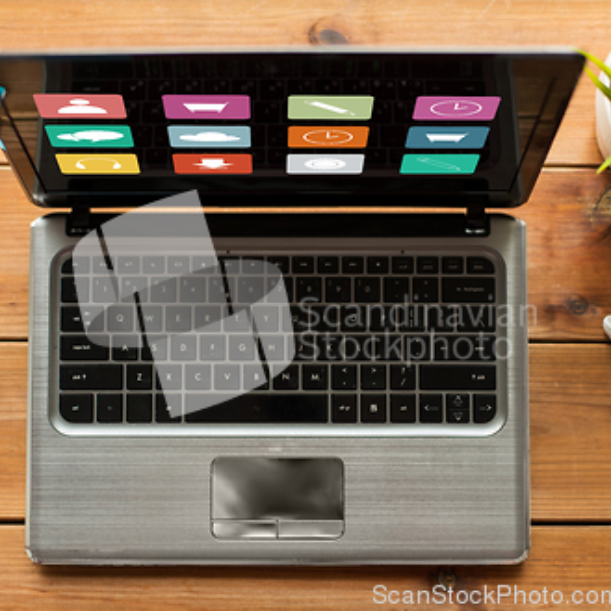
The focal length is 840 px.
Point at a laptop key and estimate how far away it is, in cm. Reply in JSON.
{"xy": [268, 409], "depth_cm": 52.8}
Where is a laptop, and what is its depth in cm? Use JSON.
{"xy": [277, 299], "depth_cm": 53.3}
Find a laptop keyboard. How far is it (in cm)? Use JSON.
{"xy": [327, 324], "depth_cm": 53.1}
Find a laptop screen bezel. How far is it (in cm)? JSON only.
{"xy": [299, 194], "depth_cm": 53.4}
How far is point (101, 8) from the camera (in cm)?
57.7
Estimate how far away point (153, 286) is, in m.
0.53
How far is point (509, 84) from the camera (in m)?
0.45
